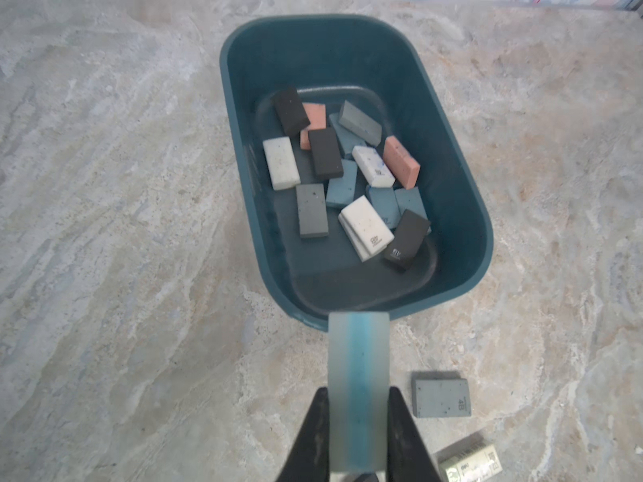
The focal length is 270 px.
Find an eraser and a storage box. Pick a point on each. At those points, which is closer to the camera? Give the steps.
Eraser: pixel (357, 354), depth ≈ 8.9 cm
Storage box: pixel (271, 54), depth ≈ 24.0 cm
Comparison: 8.9 < 24.0
Answer: eraser
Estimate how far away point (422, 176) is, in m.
0.253
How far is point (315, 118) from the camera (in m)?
0.261
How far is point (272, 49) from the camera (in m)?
0.237
